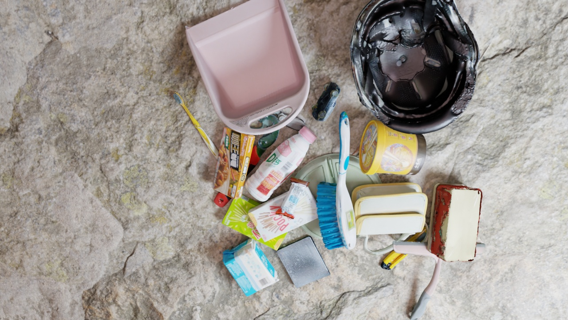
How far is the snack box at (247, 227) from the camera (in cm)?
100.5
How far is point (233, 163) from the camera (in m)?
0.930
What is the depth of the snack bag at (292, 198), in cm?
92.1
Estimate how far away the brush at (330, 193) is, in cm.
89.4
